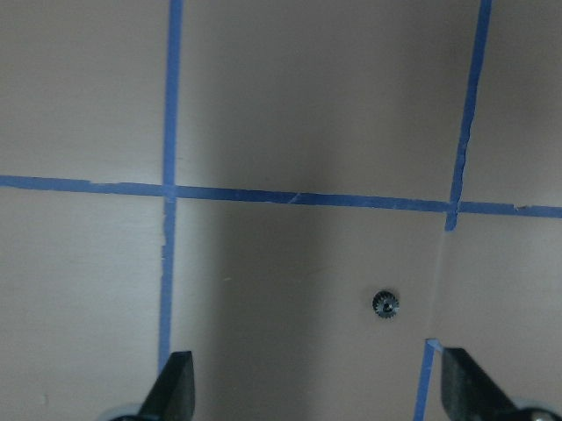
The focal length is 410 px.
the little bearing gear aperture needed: 2.5 centimeters
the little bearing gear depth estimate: 36.2 centimeters
